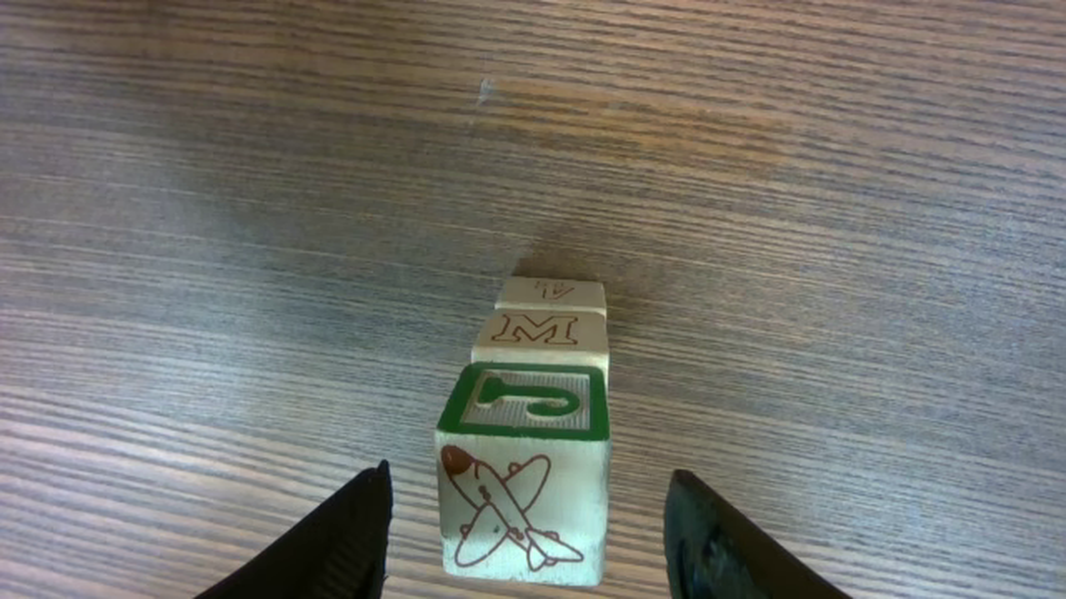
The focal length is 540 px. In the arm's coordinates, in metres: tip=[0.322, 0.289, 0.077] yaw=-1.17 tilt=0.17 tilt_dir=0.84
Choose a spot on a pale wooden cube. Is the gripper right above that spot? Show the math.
Pale wooden cube: pixel (523, 430)
Going straight down, the gripper lands at: (526, 496)
Offset right in the image ≈ -0.001 m
Offset up in the image ≈ 0.016 m
Image right, in the arm's axes = (cos(yaw), sin(yaw)) = (cos(-1.17), sin(-1.17)) = (0.390, -0.921)
Image up, in the arm's axes = (-sin(yaw), cos(yaw)) = (0.921, 0.390)
Move = offset right × image right + offset up × image up = -0.001 × (0.390, -0.921) + 0.016 × (0.921, 0.390) = (0.014, 0.007) m
Target = tip + move = (0.322, 0.289) + (0.014, 0.007) = (0.336, 0.296) m
Distance to move = √(0.014² + 0.007²) = 0.016 m
Lined up (within 0.02 m)? 0.016 < 0.02, so yes
